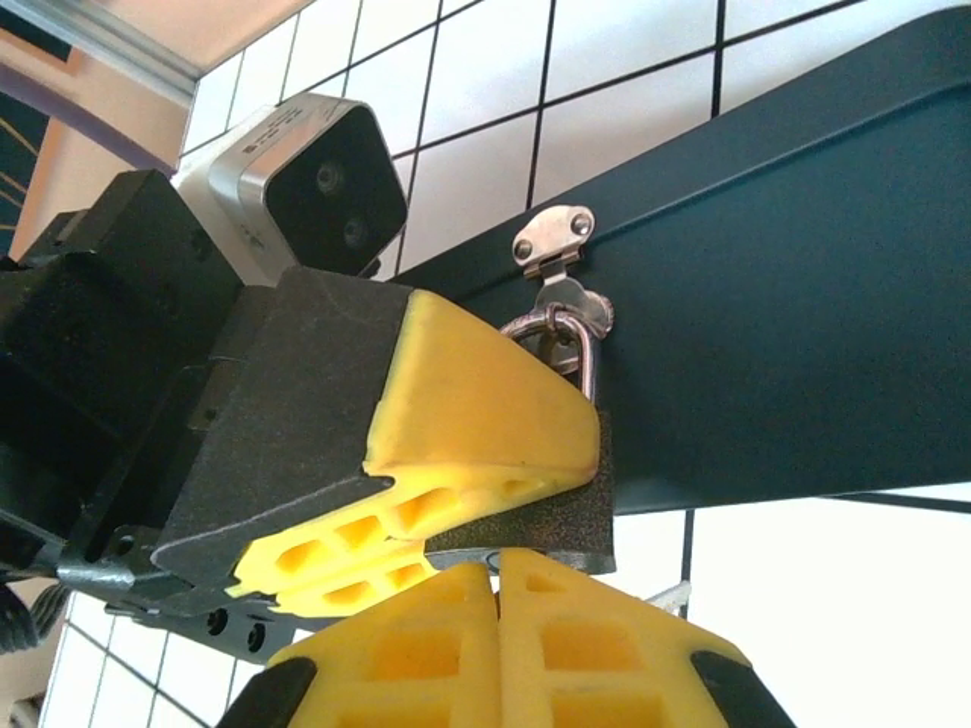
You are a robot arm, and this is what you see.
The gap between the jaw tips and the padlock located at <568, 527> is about 15 millimetres.
